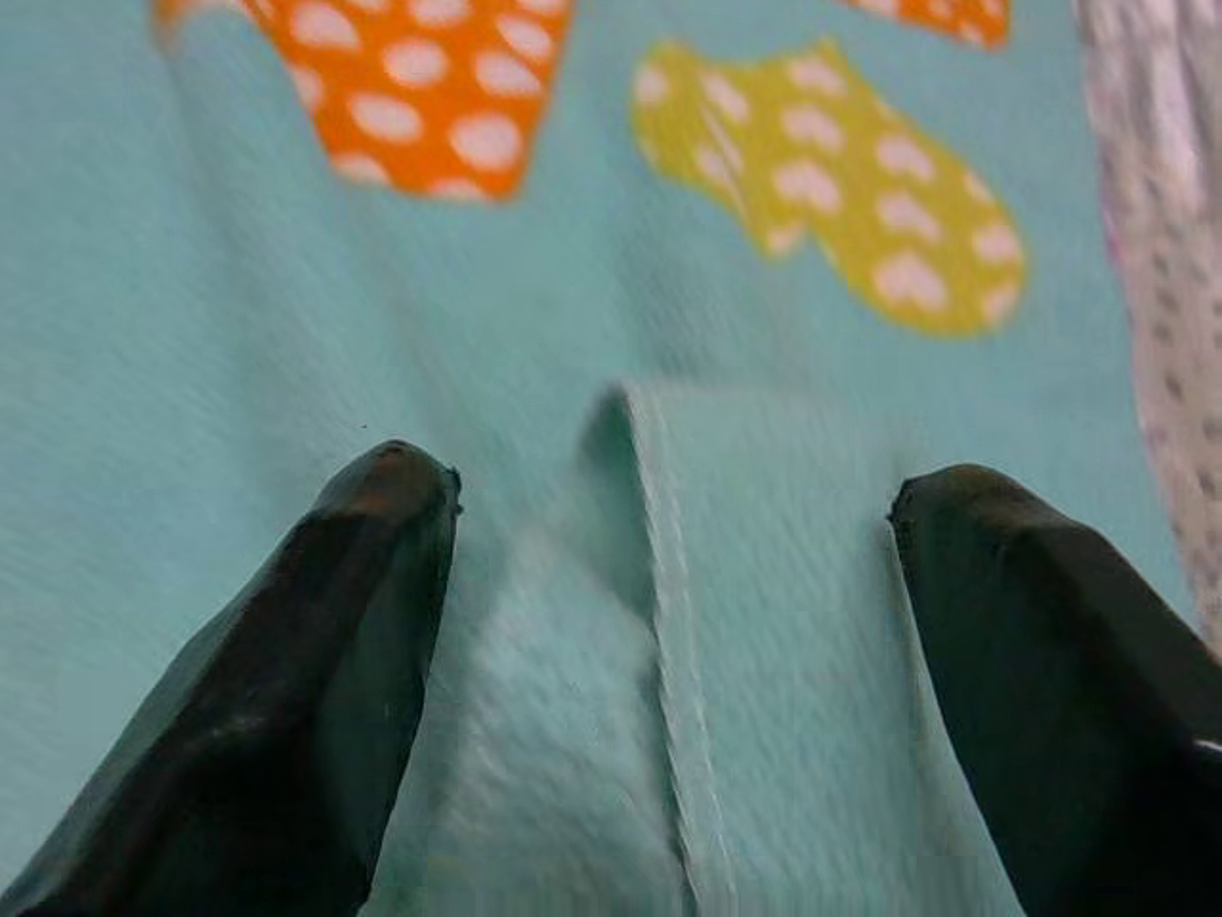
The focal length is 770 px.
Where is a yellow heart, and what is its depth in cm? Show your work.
Pixel: (841, 180)
Endpoints: (668, 45), (1009, 312)
Span in the image = √((1009 − 668)² + (312 − 45)²) = 433 px
True span ≈ 12.3 cm
Distance from the camera = focal length × true span ÷ span in the image = 770 × 12.3 ÷ 433 = 21.9 cm
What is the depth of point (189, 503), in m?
0.121
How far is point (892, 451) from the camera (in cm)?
11.1
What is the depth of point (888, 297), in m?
0.187
